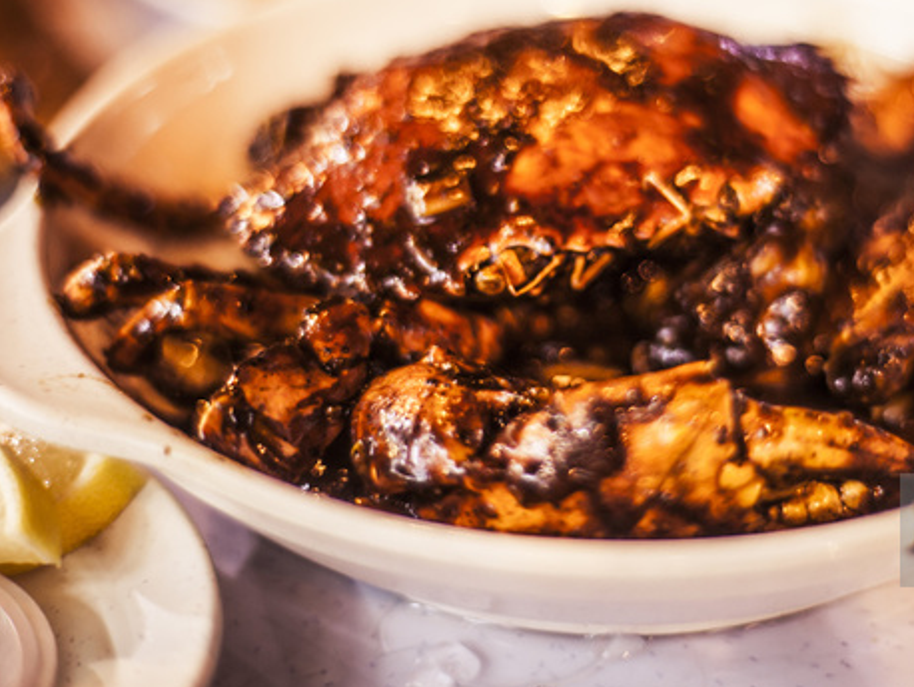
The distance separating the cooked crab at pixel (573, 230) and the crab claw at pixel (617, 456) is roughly 5.6 centimetres.
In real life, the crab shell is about 13.3 centimetres long.
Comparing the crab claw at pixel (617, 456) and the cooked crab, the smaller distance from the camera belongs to the crab claw.
